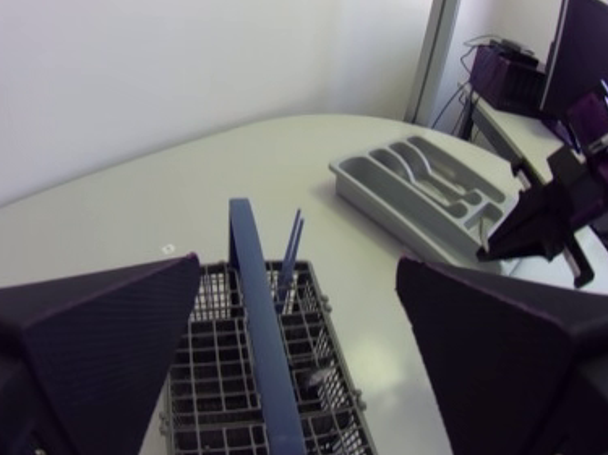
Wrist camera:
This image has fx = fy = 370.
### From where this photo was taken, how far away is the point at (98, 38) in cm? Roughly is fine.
50 centimetres.

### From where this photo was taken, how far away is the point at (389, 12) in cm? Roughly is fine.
99 centimetres.

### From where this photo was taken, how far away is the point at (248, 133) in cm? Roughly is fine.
81 centimetres.

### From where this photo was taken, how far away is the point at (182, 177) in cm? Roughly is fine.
65 centimetres.

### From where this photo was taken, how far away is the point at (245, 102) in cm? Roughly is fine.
83 centimetres.

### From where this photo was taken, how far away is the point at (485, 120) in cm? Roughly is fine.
124 centimetres.

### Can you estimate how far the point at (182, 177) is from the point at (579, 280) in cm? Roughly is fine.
63 centimetres.

